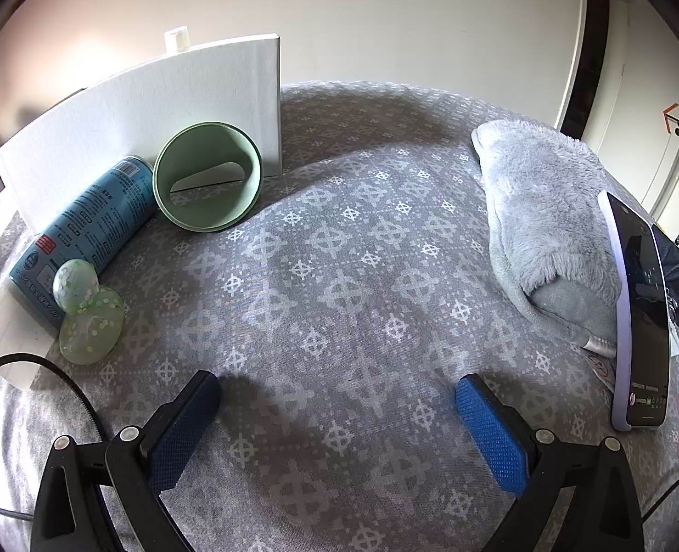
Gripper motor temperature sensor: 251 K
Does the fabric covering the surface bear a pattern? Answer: Yes, it does.
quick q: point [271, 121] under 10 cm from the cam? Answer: No
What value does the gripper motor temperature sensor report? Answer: 251 K
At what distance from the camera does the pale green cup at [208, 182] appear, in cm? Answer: 21.0
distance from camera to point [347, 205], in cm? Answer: 19.7
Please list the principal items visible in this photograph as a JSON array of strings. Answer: ["blue can", "pale green cup", "white box-like panel", "translucent speckled rounded object", "fluffy grey fabric item", "phone with a purple case", "patterned grey fabric", "black cable", "black gripper jaws with blue pads"]
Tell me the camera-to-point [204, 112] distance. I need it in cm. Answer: 16.3
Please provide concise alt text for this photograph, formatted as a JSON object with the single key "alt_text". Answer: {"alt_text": "View from above a two-jawed gripper of assorted household items resting on a patterned grey fabric surface."}
